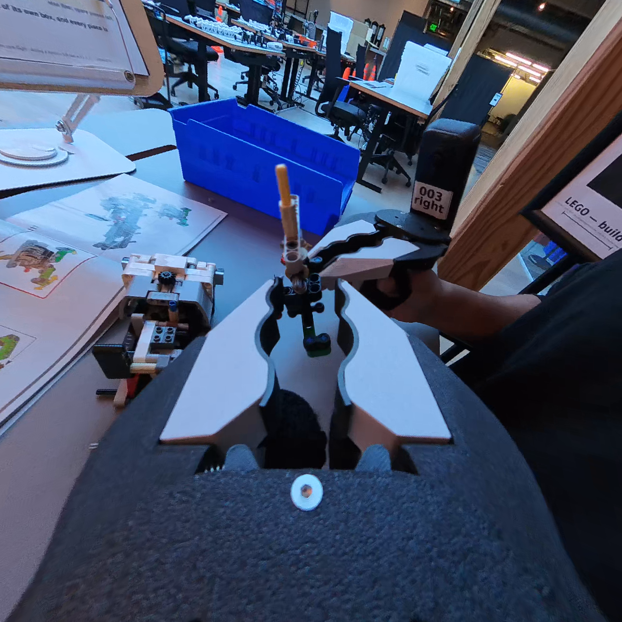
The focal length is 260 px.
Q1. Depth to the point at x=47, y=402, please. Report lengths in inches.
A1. 7.8 in

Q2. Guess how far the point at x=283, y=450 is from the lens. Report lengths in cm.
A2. 21.3 cm

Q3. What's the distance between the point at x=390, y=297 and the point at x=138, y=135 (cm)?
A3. 60.9 cm

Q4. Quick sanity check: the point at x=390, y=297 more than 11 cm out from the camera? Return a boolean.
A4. true

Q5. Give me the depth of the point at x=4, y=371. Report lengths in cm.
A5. 20.0 cm

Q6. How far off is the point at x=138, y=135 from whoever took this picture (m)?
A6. 0.523 m

